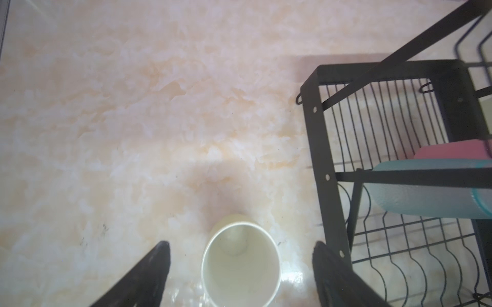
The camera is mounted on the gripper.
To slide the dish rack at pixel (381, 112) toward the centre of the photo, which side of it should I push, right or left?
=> right
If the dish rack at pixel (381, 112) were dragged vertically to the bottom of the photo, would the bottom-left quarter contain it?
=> no
